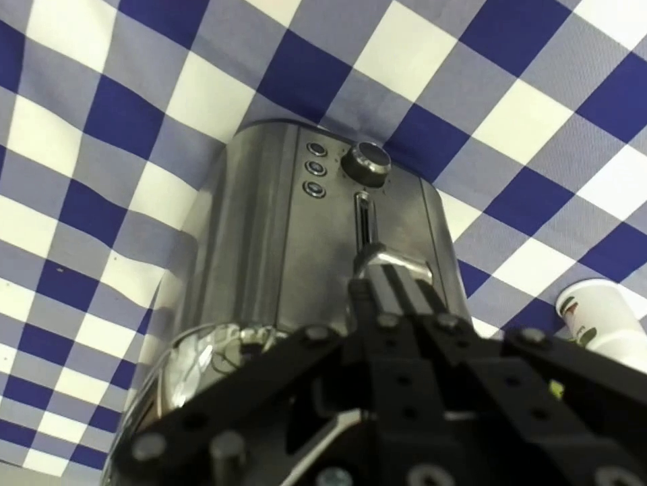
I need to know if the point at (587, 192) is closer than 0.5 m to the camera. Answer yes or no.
Yes

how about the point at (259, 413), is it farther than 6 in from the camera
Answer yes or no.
No

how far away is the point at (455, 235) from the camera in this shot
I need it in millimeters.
I'd say 361 mm.

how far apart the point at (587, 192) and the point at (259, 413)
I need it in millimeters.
They're about 315 mm apart.

